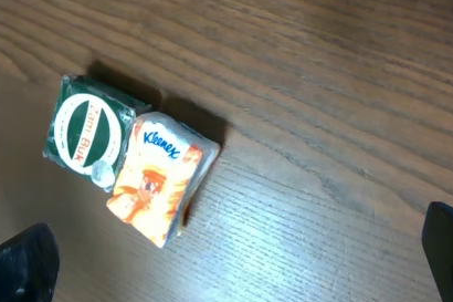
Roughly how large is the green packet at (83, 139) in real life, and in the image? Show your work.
Physical size ~ 6.3 cm
Endpoints: (69, 168), (110, 87)
Size in pixels = sqrt((110 - 69)**2 + (168 - 87)**2) = 91 px
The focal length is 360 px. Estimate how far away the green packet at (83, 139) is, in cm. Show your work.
Distance = focal length * physical size / size in pixels = 360 * 6.3 / 91 = 24.9 cm
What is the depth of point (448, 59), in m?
0.192
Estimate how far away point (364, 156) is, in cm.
20.9
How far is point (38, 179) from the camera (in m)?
0.289
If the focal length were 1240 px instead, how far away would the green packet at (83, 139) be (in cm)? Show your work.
Distance = focal length * physical size / size in pixels = 1240 * 6.3 / 91 = 85.8 cm
